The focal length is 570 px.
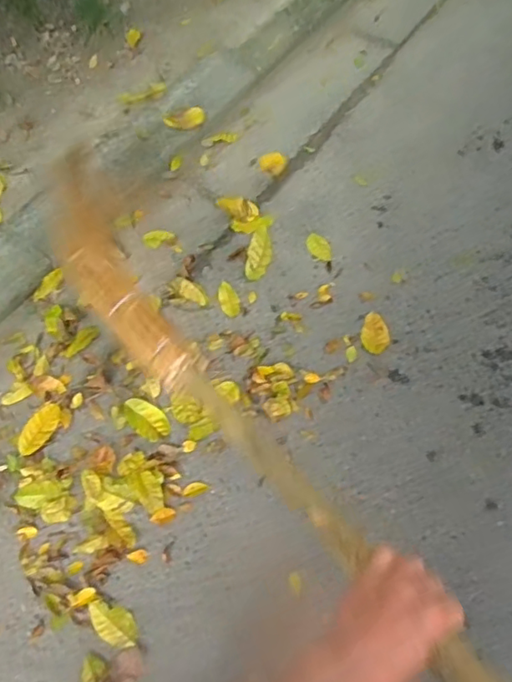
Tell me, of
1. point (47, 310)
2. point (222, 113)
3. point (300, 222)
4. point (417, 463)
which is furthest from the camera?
point (222, 113)

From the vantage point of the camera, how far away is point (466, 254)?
5.215ft

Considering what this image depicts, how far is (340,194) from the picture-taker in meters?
1.700

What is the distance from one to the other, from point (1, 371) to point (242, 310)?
61.6 centimetres

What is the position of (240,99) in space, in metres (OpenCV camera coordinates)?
(-0.050, -0.793, 1.846)

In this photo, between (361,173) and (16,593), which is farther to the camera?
(361,173)

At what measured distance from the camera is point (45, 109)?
1721 millimetres

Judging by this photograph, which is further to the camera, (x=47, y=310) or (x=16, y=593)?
(x=47, y=310)

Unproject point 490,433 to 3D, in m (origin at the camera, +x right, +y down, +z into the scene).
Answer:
(0.540, 0.213, 1.355)

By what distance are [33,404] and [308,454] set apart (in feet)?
2.141

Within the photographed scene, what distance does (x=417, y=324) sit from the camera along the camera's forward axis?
149.1cm

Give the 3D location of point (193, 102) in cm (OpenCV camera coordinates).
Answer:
(-20.1, -76.6, 179.5)

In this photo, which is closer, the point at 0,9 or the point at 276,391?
the point at 276,391

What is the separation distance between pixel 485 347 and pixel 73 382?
1022 mm

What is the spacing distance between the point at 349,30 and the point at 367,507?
1780mm

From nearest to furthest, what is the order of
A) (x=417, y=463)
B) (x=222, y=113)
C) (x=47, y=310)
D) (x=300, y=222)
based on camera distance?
(x=417, y=463) → (x=47, y=310) → (x=300, y=222) → (x=222, y=113)

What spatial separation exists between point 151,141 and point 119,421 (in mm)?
886

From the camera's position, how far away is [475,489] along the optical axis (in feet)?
4.217

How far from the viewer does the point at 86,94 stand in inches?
69.68

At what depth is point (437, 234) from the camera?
1611mm

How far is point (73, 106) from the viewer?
174.8cm

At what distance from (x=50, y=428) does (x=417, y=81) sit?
5.315ft

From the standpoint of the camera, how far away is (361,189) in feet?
5.612
